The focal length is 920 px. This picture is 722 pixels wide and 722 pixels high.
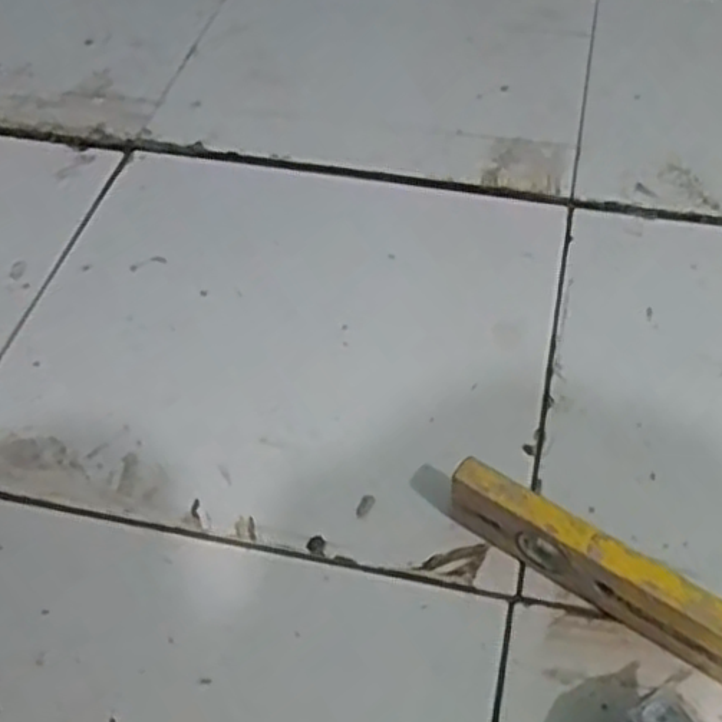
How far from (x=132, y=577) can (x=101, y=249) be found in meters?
0.302

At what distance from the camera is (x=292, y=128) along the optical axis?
2.829 feet

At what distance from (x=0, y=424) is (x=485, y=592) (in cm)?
35.5

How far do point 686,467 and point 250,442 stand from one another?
29.7 centimetres

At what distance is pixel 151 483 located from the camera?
2.069 feet

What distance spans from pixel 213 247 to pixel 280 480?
0.759ft

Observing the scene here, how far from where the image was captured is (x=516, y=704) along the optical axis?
53.5 centimetres

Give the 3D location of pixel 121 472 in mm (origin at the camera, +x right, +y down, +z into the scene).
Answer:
(-161, 75, 637)

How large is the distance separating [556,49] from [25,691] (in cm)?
76.2

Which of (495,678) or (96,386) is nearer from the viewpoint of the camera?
(495,678)

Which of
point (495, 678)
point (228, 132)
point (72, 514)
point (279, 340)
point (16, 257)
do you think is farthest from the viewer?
point (228, 132)

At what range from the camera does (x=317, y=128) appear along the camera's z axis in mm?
868

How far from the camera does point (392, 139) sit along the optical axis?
867mm

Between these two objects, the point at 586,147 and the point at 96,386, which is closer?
the point at 96,386

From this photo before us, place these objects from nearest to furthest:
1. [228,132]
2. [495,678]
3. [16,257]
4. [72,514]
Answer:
[495,678] → [72,514] → [16,257] → [228,132]

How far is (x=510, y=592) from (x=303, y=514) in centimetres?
14.1

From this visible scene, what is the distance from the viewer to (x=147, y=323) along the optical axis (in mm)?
716

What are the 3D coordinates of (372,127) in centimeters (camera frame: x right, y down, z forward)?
(1.1, -22.6, 87.5)

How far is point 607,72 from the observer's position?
898 millimetres

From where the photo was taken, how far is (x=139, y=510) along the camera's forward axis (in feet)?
2.037

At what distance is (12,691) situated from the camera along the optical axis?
552mm

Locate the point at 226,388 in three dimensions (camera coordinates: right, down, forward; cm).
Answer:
(-9.7, 1.9, 67.0)
